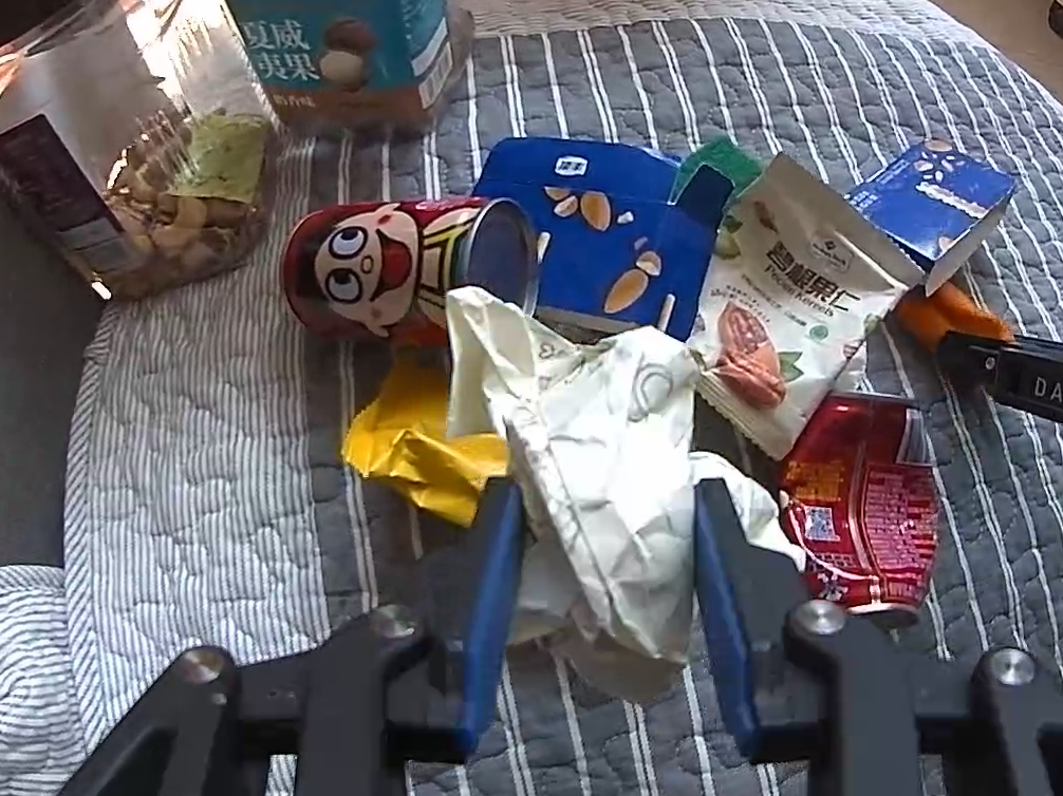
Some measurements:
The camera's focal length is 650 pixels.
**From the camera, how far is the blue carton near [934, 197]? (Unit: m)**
0.27 metres.

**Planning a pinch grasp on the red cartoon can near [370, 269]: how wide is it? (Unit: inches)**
2 inches.

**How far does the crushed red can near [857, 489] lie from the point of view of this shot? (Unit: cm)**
22 centimetres.

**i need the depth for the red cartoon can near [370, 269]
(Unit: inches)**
8 inches.

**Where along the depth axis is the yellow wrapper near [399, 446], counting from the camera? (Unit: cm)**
19 centimetres.

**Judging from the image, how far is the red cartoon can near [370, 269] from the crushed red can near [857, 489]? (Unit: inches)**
7 inches.

